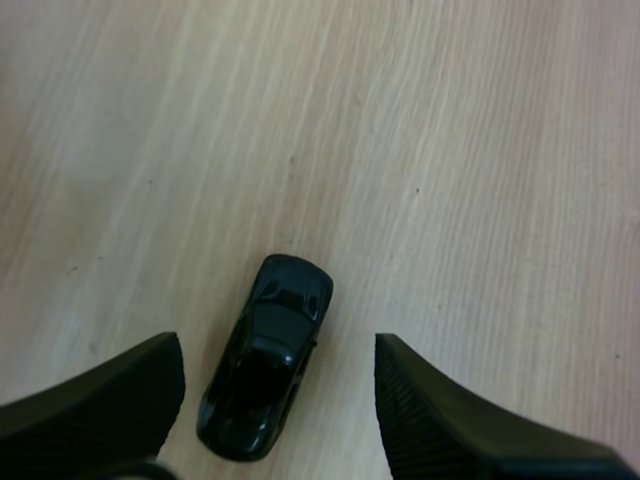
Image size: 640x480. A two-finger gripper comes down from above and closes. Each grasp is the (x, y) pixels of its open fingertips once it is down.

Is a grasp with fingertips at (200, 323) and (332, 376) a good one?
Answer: Yes

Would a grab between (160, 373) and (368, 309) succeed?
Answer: Yes

